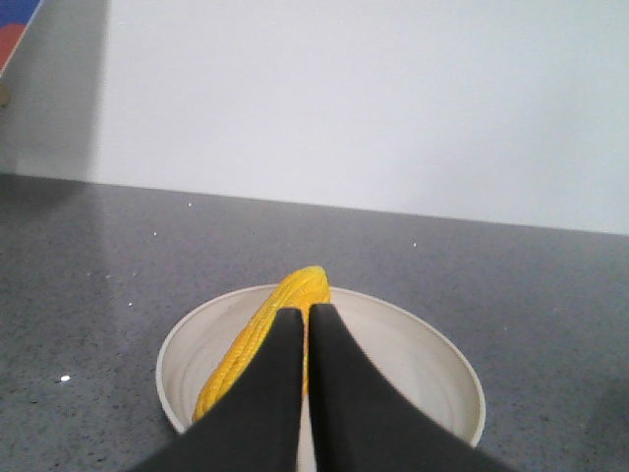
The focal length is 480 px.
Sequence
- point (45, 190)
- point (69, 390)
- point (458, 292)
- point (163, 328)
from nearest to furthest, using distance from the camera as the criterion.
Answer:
point (69, 390) → point (163, 328) → point (458, 292) → point (45, 190)

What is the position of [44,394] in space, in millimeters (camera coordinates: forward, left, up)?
(298, 156, -108)

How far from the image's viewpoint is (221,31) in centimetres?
60.2

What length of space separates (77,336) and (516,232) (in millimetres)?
583

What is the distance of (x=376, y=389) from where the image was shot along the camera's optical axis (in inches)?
3.11

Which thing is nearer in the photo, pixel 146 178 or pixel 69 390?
pixel 69 390

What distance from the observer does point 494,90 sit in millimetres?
633

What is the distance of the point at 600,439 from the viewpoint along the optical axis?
0.319 m

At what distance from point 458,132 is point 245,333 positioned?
1.542 ft

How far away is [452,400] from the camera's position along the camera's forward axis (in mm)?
300

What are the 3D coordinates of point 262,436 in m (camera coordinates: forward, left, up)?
(0.065, 0.005, -0.029)

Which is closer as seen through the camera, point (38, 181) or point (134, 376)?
point (134, 376)

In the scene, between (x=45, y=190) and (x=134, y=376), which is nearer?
(x=134, y=376)

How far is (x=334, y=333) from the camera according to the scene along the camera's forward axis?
0.101 metres

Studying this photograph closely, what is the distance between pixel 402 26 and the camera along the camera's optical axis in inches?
23.70

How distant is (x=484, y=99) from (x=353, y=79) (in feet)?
0.570

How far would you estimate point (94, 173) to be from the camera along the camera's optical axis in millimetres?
664

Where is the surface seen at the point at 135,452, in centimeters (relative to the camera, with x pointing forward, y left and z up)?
(26.5, 9.0, -12.8)

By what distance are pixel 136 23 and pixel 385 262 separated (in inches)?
16.39

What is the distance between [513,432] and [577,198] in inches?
19.03

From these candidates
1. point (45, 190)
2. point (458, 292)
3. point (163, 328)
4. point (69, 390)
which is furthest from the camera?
point (45, 190)

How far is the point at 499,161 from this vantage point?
66.7 centimetres

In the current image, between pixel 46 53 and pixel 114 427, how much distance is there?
508mm
